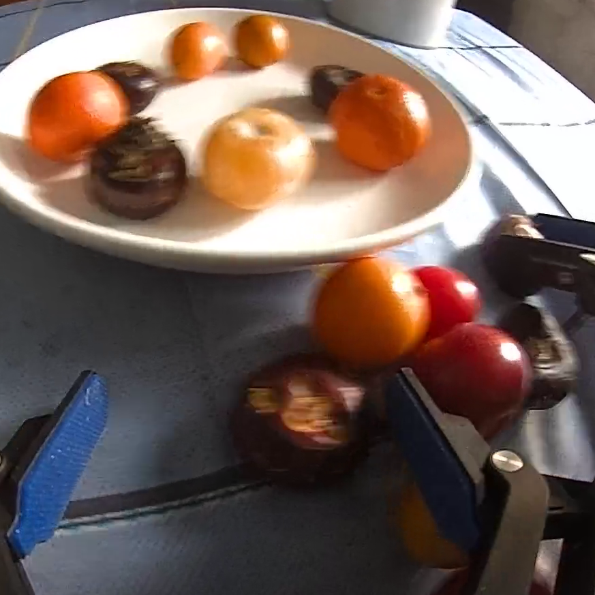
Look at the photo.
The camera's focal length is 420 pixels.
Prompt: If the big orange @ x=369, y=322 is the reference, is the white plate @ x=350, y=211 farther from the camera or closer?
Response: Farther

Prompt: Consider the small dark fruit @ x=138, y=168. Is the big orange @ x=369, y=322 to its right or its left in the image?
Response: Right

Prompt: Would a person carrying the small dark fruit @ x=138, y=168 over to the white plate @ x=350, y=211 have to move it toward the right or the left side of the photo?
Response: Right

